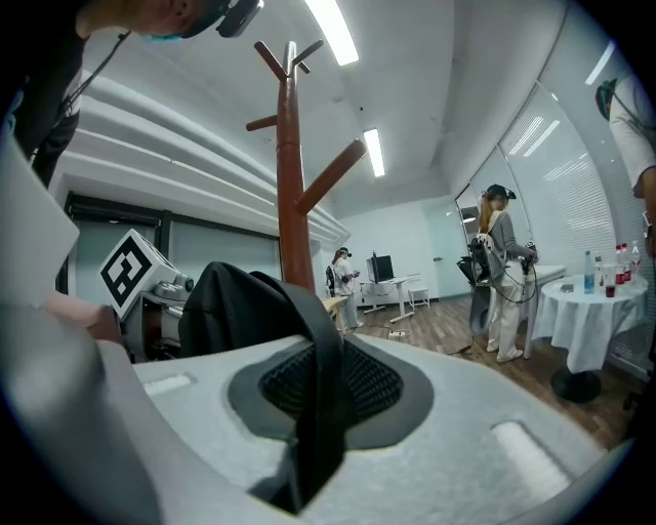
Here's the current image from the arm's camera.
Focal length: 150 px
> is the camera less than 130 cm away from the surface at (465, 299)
no
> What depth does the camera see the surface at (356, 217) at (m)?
4.165 m
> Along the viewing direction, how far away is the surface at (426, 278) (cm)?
337.6 cm
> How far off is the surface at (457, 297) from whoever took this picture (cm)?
303.5 cm
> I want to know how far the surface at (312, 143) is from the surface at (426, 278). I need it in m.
3.822 m
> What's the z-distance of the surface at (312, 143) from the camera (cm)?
242.2 cm
